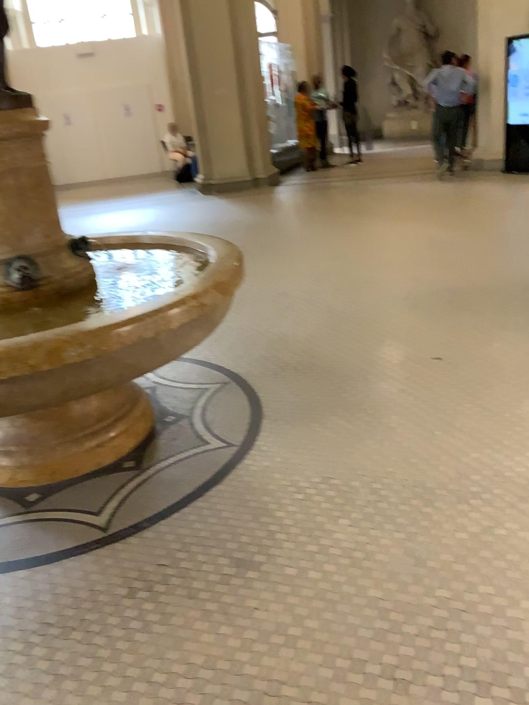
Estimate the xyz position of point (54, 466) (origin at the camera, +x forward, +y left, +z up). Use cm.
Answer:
(272, 90, -49)

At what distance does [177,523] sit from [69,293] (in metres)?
1.07

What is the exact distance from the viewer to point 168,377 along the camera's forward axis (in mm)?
3540

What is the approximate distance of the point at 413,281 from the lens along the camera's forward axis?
4844mm

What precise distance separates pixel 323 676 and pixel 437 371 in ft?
6.43

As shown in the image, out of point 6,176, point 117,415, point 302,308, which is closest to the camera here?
point 6,176

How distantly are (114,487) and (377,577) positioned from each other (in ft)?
3.83

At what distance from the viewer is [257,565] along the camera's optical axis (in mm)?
2117

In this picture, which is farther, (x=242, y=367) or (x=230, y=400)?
(x=242, y=367)

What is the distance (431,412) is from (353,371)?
2.03 feet

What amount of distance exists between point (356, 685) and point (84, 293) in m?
1.84

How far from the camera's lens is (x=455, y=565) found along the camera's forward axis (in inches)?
79.5

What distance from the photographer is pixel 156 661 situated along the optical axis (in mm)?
1799

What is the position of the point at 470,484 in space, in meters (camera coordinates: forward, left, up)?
(2.40, -0.77, -0.49)

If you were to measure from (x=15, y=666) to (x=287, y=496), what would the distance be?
3.53ft

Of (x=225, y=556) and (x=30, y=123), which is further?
(x=30, y=123)

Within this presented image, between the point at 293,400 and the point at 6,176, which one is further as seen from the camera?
the point at 293,400

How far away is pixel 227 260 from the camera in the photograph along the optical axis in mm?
2756

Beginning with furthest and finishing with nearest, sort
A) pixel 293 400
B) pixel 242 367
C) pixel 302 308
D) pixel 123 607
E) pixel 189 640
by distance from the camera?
pixel 302 308
pixel 242 367
pixel 293 400
pixel 123 607
pixel 189 640

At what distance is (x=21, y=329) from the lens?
254 centimetres

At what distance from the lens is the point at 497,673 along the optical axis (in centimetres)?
165

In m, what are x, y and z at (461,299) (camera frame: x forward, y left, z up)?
(4.38, -1.35, 0.36)

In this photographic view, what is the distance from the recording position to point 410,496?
2.37m
